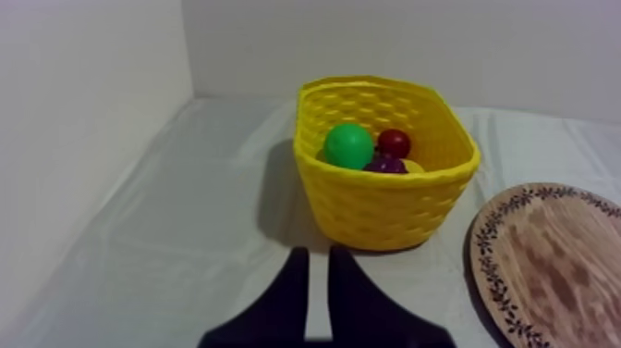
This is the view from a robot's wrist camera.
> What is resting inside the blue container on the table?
The container is yellow rather than blue, and it holds several colourful items, including a green one and a red one.
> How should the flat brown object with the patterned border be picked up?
Gently, by its edge.
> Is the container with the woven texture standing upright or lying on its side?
It is standing upright.
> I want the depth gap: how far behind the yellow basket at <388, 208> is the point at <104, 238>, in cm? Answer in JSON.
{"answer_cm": 8.7}
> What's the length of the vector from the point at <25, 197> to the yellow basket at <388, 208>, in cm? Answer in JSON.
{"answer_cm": 40.7}
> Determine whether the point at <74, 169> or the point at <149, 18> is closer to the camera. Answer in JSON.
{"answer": "point at <74, 169>"}
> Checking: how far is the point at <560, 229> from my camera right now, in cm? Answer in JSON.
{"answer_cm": 37.9}
